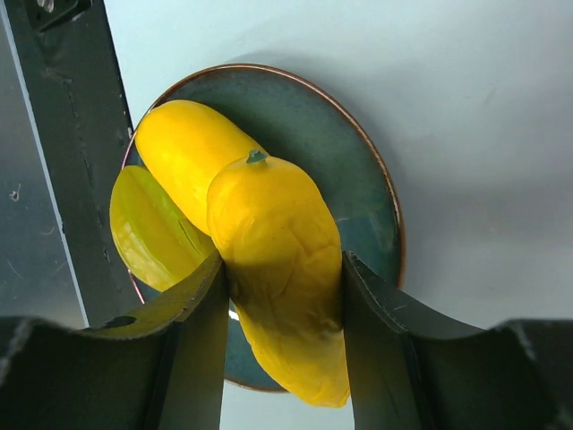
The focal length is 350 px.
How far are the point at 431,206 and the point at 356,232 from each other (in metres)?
0.045

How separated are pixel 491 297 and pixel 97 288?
0.337 m

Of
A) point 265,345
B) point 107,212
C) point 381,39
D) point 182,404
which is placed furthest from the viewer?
point 107,212

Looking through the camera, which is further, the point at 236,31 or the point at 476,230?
the point at 236,31

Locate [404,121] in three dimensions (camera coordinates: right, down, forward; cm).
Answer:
(6.9, -5.2, 20.3)

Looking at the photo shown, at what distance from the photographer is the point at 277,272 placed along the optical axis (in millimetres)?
119

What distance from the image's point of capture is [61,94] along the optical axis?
0.326 m

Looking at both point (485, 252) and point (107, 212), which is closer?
point (485, 252)

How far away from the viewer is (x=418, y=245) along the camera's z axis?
0.211 meters

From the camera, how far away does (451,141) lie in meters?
0.194

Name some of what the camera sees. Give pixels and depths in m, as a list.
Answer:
- yellow mango [269,215]: 0.115 m

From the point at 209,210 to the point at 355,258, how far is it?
5.7cm

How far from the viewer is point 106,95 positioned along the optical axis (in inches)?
11.91

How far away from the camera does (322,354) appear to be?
0.430 feet

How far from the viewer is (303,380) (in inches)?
5.22

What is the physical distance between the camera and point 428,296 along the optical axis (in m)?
0.213

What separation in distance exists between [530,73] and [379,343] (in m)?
0.170

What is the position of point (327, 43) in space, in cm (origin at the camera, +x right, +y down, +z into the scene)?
(2.6, -10.3, 21.6)
